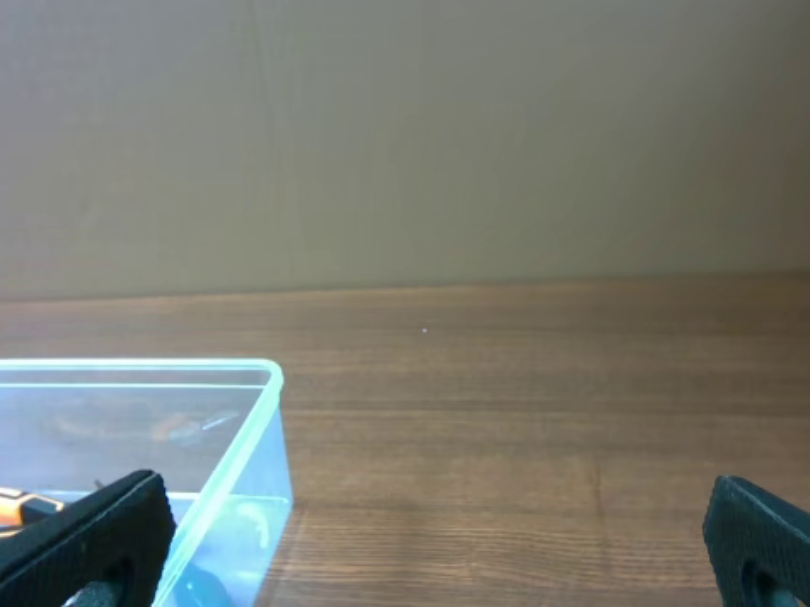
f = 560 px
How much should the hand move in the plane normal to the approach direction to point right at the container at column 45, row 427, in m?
Left: 0.250 metres, then down: 0.146 metres
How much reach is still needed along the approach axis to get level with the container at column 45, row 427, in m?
0.207 metres
